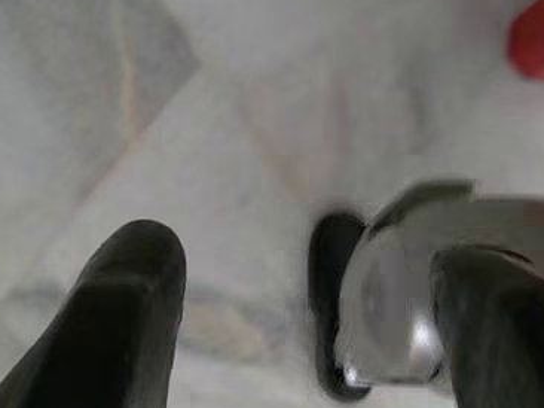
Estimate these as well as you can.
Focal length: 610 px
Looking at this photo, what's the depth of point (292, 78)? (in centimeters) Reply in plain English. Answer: Measured from the camera, point (292, 78) is 63.9 cm away.
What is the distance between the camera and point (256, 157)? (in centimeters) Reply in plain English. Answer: The distance between the lens and point (256, 157) is 64.5 cm.
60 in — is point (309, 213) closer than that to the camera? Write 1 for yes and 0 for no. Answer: 1
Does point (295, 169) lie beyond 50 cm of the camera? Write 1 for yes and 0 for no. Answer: 1
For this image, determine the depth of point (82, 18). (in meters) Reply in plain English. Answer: In camera coordinates, point (82, 18) has a depth of 0.642 m.
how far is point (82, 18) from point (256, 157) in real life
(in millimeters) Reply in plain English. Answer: The actual distance between point (256, 157) and point (82, 18) is close to 235 mm.
